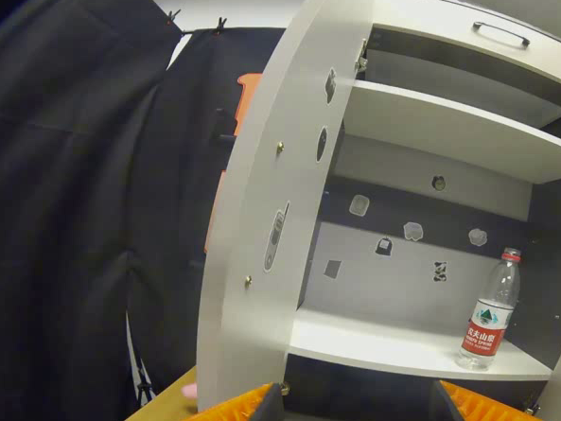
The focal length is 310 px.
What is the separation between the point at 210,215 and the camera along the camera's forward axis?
88.6 centimetres

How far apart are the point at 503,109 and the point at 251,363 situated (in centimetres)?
74.9

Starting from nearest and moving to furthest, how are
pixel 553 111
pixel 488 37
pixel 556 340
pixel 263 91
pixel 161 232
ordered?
pixel 263 91
pixel 556 340
pixel 488 37
pixel 553 111
pixel 161 232

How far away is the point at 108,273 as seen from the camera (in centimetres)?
76.3

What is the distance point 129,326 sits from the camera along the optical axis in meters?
0.80

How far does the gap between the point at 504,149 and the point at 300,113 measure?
48.4cm

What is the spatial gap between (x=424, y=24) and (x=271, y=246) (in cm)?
50.1

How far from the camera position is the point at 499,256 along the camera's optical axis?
1.834 ft

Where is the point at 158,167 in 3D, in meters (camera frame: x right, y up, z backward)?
(-0.389, 0.156, -0.893)

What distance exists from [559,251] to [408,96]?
0.44m

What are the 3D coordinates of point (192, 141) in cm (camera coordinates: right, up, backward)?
(-29.4, 25.4, -93.6)

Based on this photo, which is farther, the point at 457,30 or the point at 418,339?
the point at 418,339

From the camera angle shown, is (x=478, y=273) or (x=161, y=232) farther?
(x=161, y=232)

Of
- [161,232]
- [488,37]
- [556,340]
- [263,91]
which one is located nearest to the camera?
[263,91]

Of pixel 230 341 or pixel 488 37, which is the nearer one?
pixel 230 341

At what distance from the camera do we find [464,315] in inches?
22.16

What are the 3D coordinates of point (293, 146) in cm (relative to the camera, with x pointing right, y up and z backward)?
(0.8, 5.3, -21.5)

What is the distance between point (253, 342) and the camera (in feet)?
0.68

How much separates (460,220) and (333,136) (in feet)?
1.40

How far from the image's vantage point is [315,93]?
230 millimetres

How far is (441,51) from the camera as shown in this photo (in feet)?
1.41

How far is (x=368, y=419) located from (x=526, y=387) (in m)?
0.31

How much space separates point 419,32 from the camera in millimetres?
398
